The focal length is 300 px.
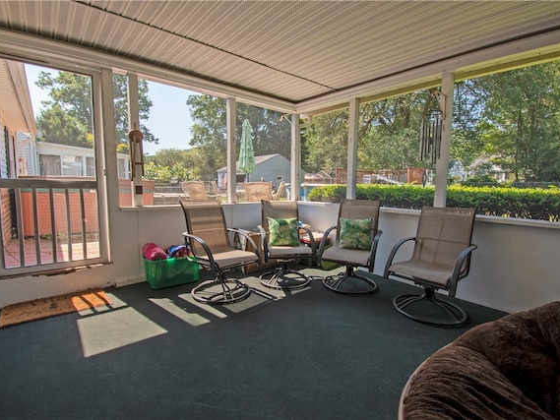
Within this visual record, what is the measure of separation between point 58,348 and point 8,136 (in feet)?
9.99

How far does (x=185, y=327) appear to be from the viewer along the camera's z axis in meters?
2.59

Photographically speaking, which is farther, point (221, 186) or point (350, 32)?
point (221, 186)

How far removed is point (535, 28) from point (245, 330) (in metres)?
3.67

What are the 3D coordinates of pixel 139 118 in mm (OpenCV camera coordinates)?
(-1720, -1119, 3647)

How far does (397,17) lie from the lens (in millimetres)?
2475

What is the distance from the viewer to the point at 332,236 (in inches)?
178

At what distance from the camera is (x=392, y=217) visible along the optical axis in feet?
12.9

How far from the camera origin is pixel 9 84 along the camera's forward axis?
3.19m

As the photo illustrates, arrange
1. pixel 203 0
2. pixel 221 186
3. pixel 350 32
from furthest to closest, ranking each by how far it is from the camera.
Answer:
pixel 221 186 > pixel 350 32 > pixel 203 0

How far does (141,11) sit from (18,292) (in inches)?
114

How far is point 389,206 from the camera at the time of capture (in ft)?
13.6

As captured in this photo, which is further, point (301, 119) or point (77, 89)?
point (301, 119)

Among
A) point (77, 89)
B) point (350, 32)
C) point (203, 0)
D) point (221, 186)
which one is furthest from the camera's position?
point (221, 186)

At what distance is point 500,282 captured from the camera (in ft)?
9.96

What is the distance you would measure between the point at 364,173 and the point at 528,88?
2029mm

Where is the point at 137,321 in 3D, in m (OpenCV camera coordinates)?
(-1.28, 1.00, 2.67)

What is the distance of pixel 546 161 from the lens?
2.95 meters

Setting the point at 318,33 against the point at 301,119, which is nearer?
the point at 318,33

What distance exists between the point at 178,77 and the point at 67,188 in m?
1.85

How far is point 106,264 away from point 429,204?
4028mm

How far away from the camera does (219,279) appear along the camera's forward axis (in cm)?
356

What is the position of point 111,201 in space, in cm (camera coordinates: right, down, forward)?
(-197, -10, 349)
